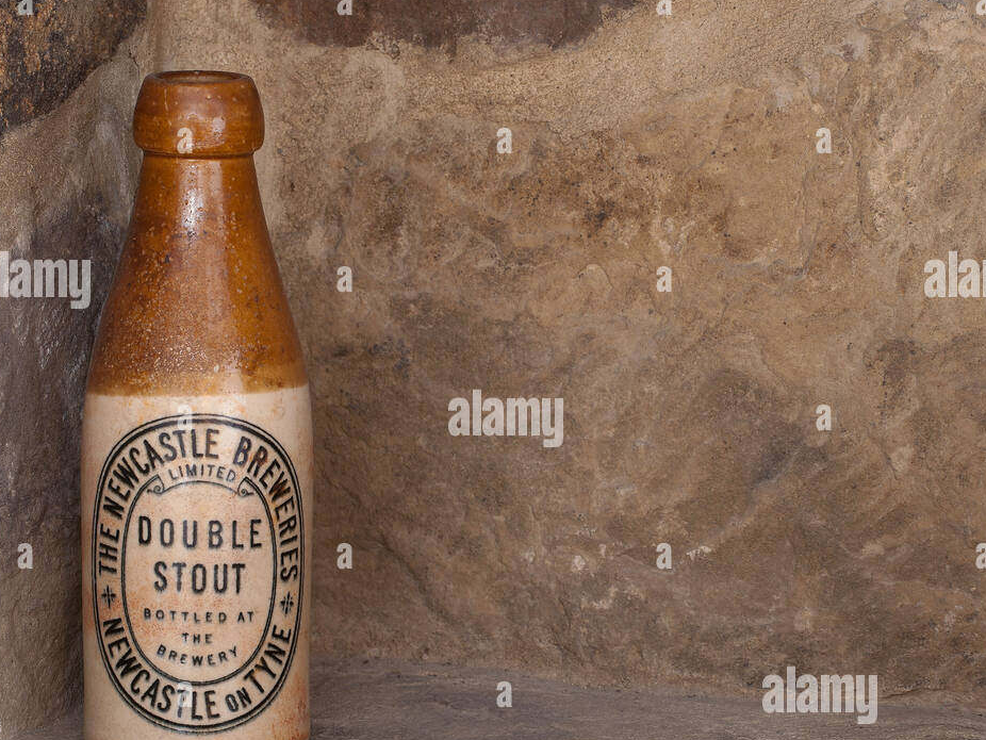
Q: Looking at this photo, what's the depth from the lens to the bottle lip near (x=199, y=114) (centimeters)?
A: Approximately 83.4 cm
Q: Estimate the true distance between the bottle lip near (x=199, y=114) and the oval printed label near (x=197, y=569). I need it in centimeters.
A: Approximately 14.0 cm
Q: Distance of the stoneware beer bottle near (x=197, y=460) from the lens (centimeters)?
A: Approximately 83.3 cm
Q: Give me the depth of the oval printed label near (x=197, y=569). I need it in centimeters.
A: Approximately 83.7 cm
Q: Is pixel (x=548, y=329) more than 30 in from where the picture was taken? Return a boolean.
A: True
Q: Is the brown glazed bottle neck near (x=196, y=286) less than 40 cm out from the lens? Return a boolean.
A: False
